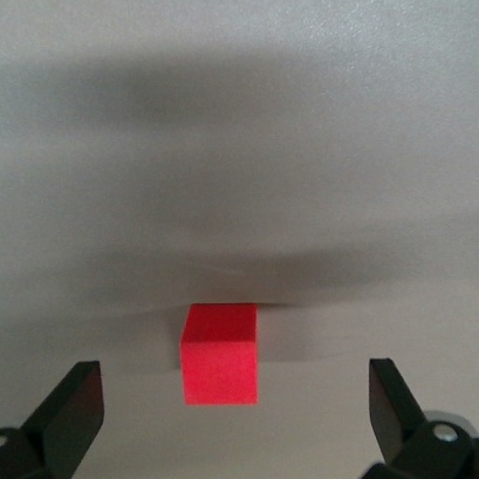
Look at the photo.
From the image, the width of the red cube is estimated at 3.6 cm.
